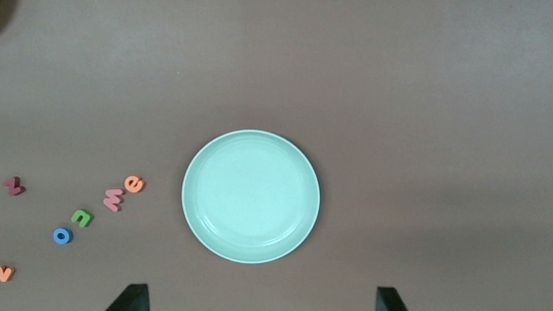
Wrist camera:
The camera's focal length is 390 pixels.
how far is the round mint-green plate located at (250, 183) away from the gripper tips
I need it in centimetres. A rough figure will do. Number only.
41
